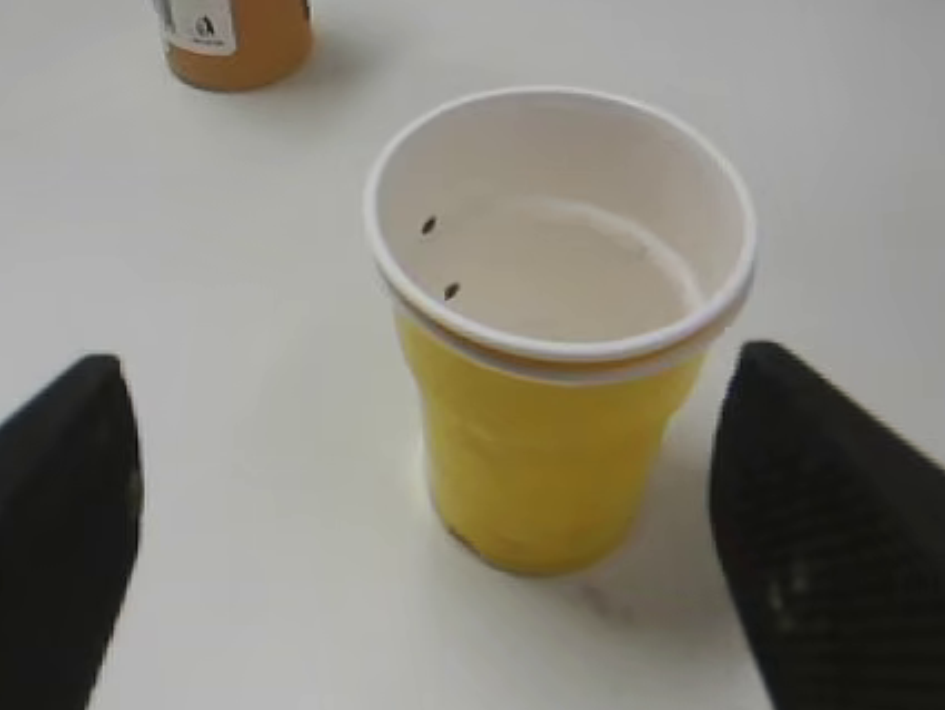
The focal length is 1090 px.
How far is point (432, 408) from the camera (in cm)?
20.6
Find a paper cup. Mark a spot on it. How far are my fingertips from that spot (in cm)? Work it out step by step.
Where the fingertips would meet: at (434, 444), depth ≈ 12.1 cm
Paper cup: at (561, 234), depth ≈ 23.4 cm
Ahead = object depth - fingertip depth = 23.4 - 12.1 = 11.3 cm
Right of the fingertips ≈ 2.6 cm
Down from the fingertips ≈ -2.1 cm
Straight-line distance = sqrt(ahead^2 + right^2 + down^2) = sqrt(11.3^2 + 2.6^2 + (-2.1)^2) = 11.8 cm
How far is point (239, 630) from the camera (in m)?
0.224
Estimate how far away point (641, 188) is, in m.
0.223
